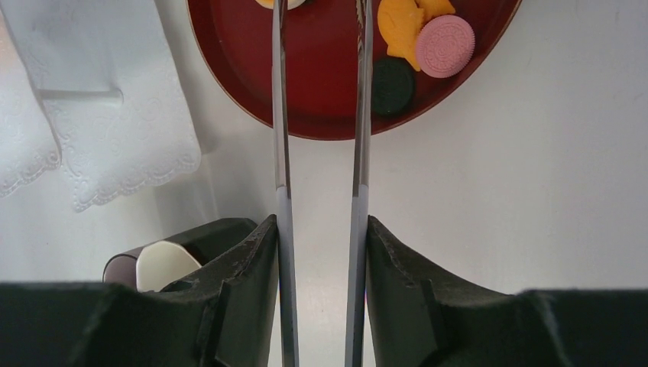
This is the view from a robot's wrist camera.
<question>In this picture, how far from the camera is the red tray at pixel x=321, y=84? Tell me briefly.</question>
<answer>It's about 12.2 inches away.</answer>
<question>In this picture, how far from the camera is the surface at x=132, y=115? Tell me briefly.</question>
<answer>It's about 15.9 inches away.</answer>
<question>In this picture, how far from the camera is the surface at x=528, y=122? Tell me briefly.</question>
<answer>It's about 10.0 inches away.</answer>
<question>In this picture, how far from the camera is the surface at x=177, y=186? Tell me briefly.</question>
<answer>It's about 15.7 inches away.</answer>
